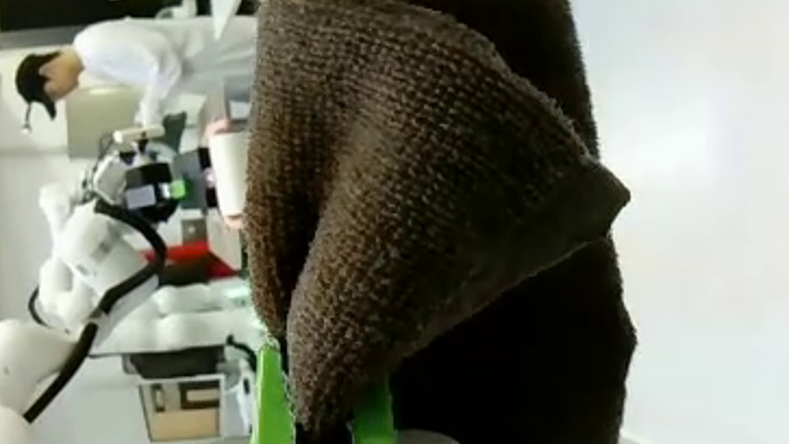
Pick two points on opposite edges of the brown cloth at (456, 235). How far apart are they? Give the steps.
True size ≈ 6.6 cm
Edge pixels: (246, 235), (605, 235)
Size in pixels = 605 - 246 = 359 px
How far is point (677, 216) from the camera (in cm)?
36.0
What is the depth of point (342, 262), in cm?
12.8
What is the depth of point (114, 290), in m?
1.219
